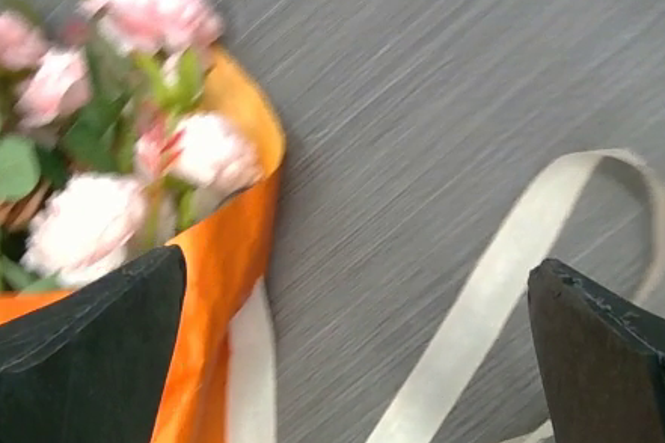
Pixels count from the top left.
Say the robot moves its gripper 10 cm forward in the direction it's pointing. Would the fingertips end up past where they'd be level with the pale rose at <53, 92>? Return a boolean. False
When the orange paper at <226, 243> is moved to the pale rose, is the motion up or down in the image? up
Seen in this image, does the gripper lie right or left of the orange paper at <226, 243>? right
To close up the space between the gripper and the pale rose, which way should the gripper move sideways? left
